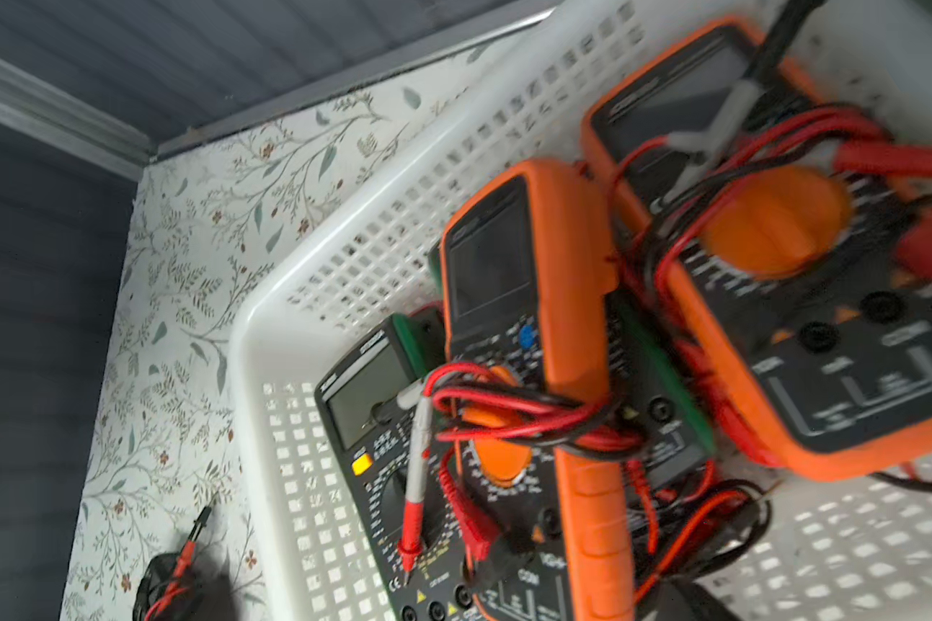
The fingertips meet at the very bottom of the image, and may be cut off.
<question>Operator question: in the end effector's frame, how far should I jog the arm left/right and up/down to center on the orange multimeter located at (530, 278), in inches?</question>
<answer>1.2 in right, 0.8 in up</answer>
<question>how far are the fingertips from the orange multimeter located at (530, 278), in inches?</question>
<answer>4.9 in</answer>
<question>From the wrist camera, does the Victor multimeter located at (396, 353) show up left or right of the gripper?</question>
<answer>left</answer>
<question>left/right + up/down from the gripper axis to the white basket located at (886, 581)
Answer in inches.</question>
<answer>5.6 in right, 2.0 in down</answer>
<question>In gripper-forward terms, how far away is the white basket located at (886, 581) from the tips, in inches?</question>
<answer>1.8 in</answer>
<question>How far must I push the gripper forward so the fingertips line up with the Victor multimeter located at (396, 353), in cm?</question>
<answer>20.5 cm</answer>
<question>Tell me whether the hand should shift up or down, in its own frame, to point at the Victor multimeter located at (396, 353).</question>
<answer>down</answer>
